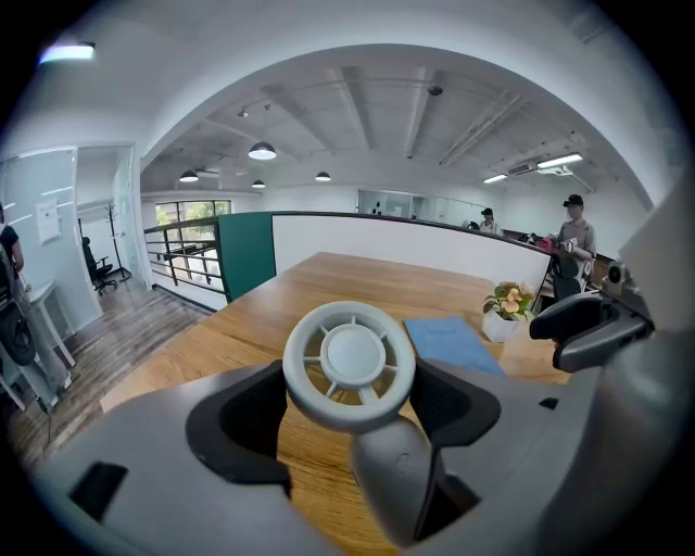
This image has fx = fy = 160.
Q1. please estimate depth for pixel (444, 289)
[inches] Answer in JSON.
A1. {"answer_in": 22.9}

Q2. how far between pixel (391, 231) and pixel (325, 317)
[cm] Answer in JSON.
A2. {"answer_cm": 82.9}

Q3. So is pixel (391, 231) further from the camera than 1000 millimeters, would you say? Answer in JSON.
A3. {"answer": false}

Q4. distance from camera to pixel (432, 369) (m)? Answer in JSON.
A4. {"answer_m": 0.083}

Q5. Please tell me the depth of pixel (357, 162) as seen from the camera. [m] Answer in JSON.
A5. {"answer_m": 5.256}

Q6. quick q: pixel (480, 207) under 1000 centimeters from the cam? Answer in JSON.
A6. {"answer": true}

